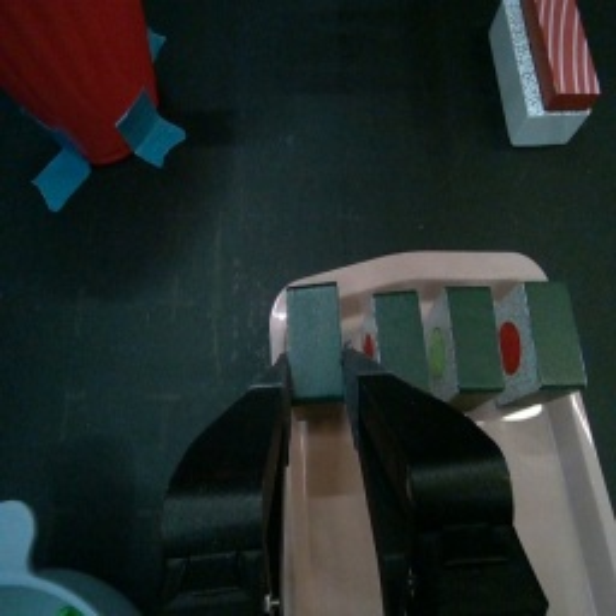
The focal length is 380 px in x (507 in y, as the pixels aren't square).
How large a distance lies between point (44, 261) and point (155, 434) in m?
0.101

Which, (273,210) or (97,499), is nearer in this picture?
(97,499)

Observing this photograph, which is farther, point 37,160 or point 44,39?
point 37,160

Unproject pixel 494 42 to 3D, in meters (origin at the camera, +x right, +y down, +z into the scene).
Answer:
(0.121, -0.132, 0.245)

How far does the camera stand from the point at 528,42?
0.738 feet

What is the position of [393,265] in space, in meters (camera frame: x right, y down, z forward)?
(0.044, -0.018, 0.199)

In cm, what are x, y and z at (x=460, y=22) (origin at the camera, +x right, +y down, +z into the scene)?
(10.3, -14.7, 25.4)

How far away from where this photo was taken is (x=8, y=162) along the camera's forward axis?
225 mm

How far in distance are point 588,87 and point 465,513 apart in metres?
0.217

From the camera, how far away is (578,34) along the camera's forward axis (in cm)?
21.3

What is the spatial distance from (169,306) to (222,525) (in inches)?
5.89

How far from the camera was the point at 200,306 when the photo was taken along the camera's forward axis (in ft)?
0.666

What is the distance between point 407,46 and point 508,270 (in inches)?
5.20

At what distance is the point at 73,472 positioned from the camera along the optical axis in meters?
0.181

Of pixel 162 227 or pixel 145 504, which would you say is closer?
pixel 145 504

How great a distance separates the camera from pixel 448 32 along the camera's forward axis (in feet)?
0.825

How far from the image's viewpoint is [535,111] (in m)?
0.214

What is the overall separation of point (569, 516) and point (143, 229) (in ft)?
0.806

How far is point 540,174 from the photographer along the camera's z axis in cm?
22.6

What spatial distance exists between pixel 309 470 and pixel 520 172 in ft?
0.596

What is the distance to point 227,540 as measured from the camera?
6.9 cm
